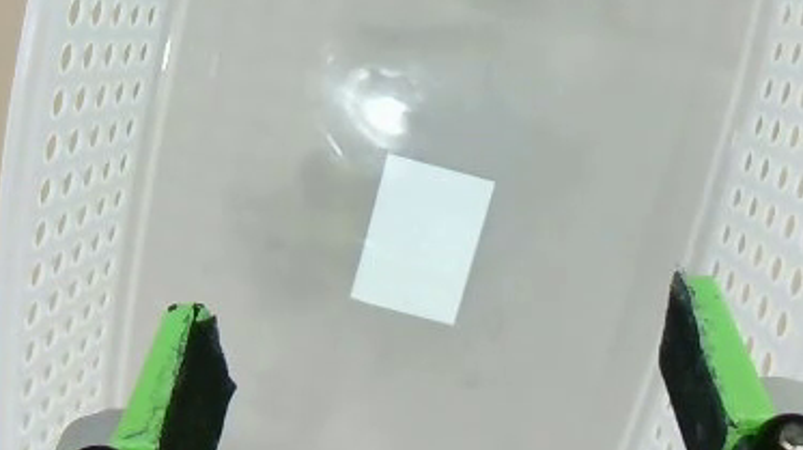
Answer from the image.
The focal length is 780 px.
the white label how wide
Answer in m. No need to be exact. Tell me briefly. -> Probably around 0.04 m.
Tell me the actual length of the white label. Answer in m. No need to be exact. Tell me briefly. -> 0.05 m.
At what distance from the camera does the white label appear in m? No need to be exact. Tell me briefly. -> Roughly 0.25 m.
